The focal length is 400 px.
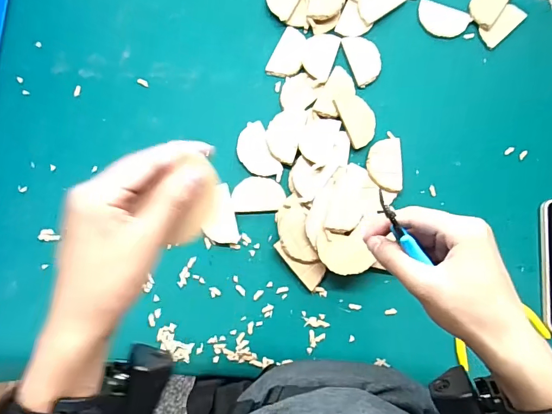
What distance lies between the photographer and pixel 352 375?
1.174 feet

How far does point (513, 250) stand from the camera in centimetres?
49.8

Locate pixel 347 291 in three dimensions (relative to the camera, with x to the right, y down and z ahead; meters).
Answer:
(0.086, 0.102, 0.482)

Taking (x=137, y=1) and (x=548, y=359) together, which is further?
(x=137, y=1)

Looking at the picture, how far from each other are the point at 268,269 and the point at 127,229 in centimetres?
26.5

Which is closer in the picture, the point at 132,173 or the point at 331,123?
the point at 132,173

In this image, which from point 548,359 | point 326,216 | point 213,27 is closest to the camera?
point 548,359

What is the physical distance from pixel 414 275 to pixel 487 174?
0.33 metres

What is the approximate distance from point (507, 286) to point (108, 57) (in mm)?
521

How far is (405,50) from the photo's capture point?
1.745 feet

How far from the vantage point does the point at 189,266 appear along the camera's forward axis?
48.3 centimetres

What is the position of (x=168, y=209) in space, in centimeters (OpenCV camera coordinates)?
(-6.6, 0.1, 25.1)

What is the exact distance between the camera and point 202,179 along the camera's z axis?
10.29 inches

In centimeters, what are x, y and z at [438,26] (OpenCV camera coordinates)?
(22.0, -24.3, 53.5)

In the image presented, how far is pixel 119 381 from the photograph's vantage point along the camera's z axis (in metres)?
0.27

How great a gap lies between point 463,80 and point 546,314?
1.032 ft

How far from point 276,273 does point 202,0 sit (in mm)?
377

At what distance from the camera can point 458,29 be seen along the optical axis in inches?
21.02

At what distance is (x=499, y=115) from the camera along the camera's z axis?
523 mm

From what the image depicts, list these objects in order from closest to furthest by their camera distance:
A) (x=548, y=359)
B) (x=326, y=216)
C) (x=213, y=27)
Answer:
(x=548, y=359) < (x=326, y=216) < (x=213, y=27)

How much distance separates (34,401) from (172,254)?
0.854 ft

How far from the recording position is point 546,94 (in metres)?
0.52

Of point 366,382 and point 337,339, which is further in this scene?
point 337,339
